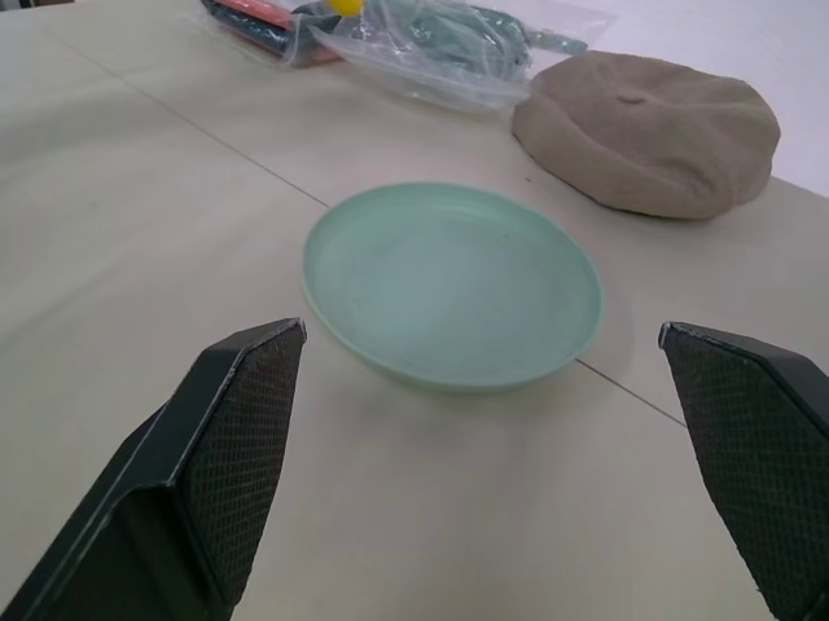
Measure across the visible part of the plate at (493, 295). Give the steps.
True span ~ 18.4 cm
Edges: (305, 261), (601, 315)
Span in the image = sqrt((601 - 305)**2 + (315 - 261)**2) = 301 px
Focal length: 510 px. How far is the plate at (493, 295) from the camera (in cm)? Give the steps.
Distance = focal length * true span / span in the image = 510 * 18.4 / 301 = 31.2 cm
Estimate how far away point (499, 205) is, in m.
0.397
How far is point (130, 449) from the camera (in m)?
0.061
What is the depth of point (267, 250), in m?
0.349
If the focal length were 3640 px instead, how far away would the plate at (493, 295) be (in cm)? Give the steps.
Distance = focal length * true span / span in the image = 3640 * 18.4 / 301 = 222.5 cm
